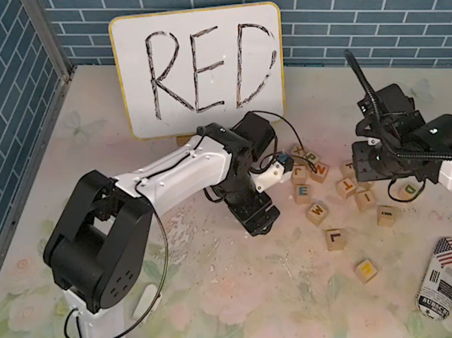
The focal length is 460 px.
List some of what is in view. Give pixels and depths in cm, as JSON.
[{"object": "wooden block brown W", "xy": [317, 212], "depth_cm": 93.7}, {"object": "wooden block brown I", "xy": [365, 199], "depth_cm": 96.0}, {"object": "wooden block green I", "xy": [386, 214], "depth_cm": 93.7}, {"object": "flag printed metal tin", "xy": [449, 257], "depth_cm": 87.6}, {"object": "wooden block yellow letter", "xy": [365, 271], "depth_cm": 85.8}, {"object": "wooden block purple L", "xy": [335, 239], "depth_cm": 89.7}]
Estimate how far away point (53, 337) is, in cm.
81.3
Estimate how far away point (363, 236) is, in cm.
93.3
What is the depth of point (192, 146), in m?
0.628
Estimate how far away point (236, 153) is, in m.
0.669
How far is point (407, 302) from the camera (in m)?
0.852
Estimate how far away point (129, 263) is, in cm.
49.7
